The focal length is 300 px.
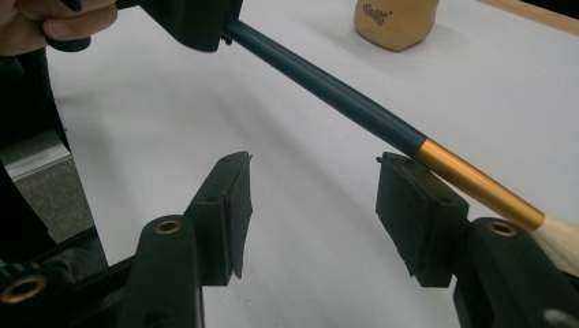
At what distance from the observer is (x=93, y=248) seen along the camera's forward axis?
30.4cm

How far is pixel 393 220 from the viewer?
9.2 centimetres

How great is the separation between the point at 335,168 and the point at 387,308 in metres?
0.096

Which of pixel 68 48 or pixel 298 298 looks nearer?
pixel 298 298

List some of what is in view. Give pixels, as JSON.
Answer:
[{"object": "brush", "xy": [342, 88]}]

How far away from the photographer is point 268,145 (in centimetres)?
23.1

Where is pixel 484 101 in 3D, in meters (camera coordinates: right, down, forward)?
(0.173, -0.055, 0.261)

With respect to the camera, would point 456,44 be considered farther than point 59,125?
Yes

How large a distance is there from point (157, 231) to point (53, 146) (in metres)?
1.220

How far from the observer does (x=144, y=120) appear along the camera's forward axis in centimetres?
25.1

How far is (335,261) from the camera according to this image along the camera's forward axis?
173mm

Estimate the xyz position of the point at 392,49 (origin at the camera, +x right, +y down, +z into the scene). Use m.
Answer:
(0.110, -0.120, 0.312)

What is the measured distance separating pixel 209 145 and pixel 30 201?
0.970 meters

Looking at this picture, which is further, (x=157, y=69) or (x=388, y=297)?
(x=157, y=69)

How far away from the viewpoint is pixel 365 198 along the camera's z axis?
200 millimetres

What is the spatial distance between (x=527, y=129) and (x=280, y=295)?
0.235 metres

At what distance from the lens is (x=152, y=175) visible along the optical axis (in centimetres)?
21.5

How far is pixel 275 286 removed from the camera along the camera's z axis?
0.541ft
